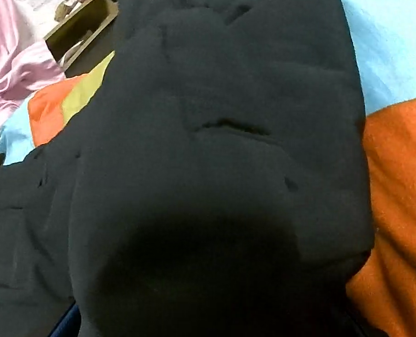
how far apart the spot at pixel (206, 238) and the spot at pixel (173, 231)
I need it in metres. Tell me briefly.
That's roughly 0.010 m.

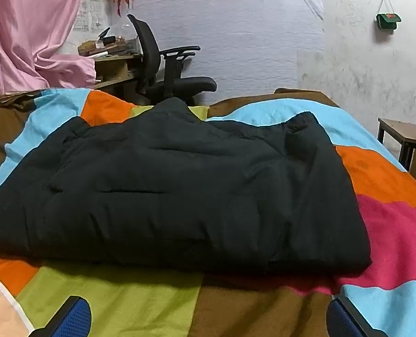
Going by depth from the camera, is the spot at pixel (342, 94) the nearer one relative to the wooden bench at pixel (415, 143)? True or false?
False

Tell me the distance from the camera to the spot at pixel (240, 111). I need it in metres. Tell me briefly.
I'd say 0.677 m.

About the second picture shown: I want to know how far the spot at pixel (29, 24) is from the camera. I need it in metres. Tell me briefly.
The depth is 1.025 m.

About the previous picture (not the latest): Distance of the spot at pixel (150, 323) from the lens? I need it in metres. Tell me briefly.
Somewhere near 0.074 m.

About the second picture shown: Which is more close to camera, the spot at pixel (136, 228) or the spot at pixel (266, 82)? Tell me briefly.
Should be the spot at pixel (136, 228).

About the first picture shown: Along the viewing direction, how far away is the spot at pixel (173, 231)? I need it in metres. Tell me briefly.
The depth is 0.081 m.

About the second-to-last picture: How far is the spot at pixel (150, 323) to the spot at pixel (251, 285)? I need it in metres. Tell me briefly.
roughly 0.034 m

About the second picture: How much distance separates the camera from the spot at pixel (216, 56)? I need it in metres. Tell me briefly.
Maybe 2.068 m.

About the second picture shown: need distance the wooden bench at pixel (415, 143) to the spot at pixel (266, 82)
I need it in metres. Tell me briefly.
They're about 1.345 m apart.

